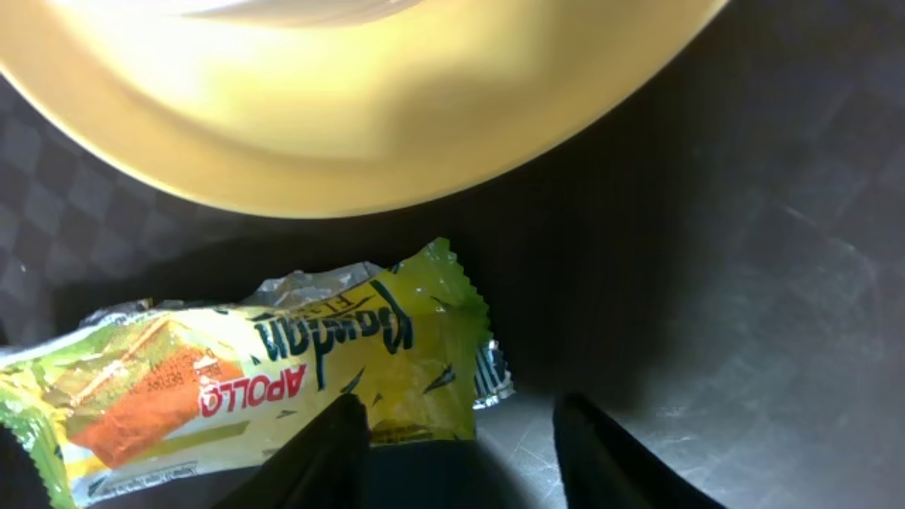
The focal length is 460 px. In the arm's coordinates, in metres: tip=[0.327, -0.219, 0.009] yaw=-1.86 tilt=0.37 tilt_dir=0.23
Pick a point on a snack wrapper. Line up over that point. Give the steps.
Snack wrapper: at (167, 395)
Where the gripper would land: (455, 406)
Error right in the image ≈ -0.077 m
Error up in the image ≈ -0.007 m, after correcting for the viewing angle (in raw pixels, the point is above the landing spot)
Image right, in the arm's axes = (cos(yaw), sin(yaw)) = (cos(-1.86), sin(-1.86)) = (-0.285, -0.958)
Image up, in the arm's axes = (-sin(yaw), cos(yaw)) = (0.958, -0.285)
Move = error right × image right + error up × image up = -0.077 × (-0.285, -0.958) + (-0.007) × (0.958, -0.285) = (0.015, 0.076) m
Goal = tip + move = (0.327, -0.219) + (0.015, 0.076) = (0.342, -0.143) m
Length of the move = √(0.015² + 0.076²) = 0.077 m
Already lined up (within 0.02 m)? 0.077 ≥ 0.02, so no
